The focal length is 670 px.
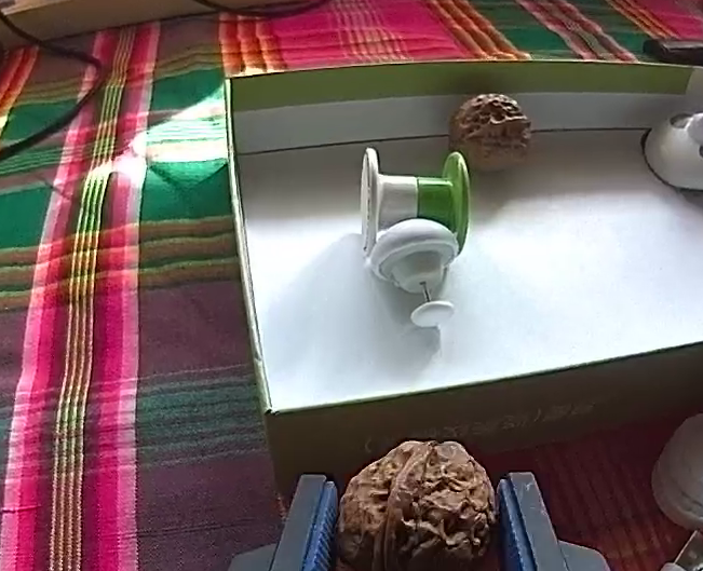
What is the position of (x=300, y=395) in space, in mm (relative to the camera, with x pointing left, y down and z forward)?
(14, 29, 176)

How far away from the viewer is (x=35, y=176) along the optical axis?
251mm

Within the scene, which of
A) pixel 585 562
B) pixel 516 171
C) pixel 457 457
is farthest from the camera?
pixel 516 171

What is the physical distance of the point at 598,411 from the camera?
0.157m

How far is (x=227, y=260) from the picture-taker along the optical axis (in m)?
0.215

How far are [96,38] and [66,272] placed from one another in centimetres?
20.6

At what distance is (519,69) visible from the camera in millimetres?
248

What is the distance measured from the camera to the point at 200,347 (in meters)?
0.191

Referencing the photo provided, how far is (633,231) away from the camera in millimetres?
229

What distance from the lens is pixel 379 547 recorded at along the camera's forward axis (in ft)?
0.337

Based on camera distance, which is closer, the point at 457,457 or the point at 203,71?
the point at 457,457

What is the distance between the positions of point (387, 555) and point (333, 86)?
182mm

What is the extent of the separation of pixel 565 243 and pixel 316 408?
12.7 cm

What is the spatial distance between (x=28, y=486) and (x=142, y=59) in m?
0.244

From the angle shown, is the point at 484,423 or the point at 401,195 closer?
the point at 484,423

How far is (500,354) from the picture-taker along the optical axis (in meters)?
0.188

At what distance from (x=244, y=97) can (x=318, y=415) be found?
14.2 centimetres

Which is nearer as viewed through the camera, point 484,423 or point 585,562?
point 585,562

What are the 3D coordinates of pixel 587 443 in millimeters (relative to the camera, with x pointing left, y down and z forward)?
(-63, 42, 167)

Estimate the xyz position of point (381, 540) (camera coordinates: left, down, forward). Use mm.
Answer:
(-4, 41, 103)

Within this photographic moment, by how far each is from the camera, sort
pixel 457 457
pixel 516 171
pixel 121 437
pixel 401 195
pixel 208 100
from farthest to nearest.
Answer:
1. pixel 208 100
2. pixel 516 171
3. pixel 401 195
4. pixel 121 437
5. pixel 457 457

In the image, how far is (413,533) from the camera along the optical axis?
0.102 metres

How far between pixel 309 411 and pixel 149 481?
5.6 cm
